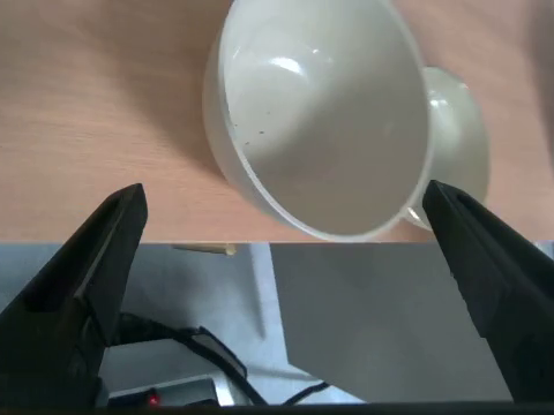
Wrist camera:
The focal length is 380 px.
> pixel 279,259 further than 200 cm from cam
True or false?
false
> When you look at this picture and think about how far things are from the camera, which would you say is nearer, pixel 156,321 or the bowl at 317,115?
The bowl at 317,115 sits closer.
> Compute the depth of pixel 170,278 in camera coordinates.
The depth is 96.0 cm.
